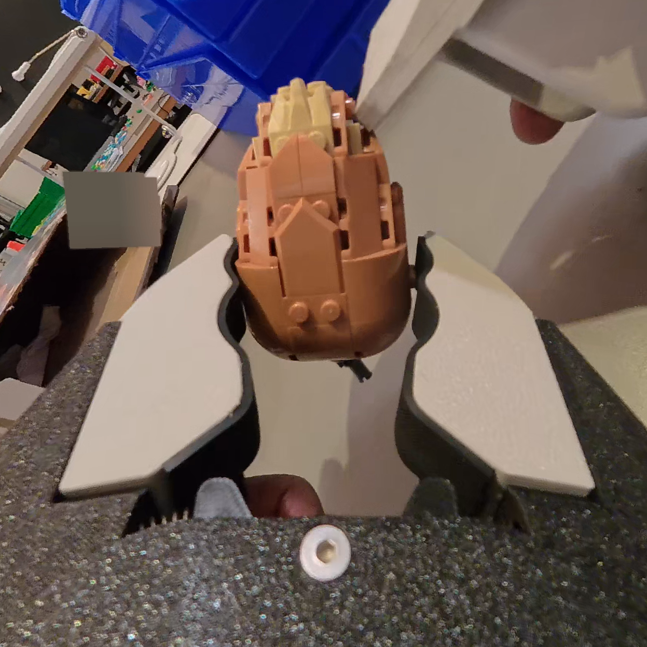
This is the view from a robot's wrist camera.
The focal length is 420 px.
Camera distance of the surface at (519, 381)? Answer in a sentence.
Its depth is about 7.8 cm.
Which is nearest the camera out of the surface at (84, 127) and the surface at (252, 408)? Tell me briefly.
Closer: the surface at (252, 408)
How far is it from the surface at (519, 381) over to the surface at (360, 618)? Tell me briefly.
Just about 4.8 cm.
Of the surface at (545, 464) and the surface at (454, 230), which has the smaller depth? Tell me briefly.
Closer: the surface at (545, 464)
Checking: how far is the surface at (360, 618) from my camera right now? Tell me briefly.
Close to 4.9 cm.
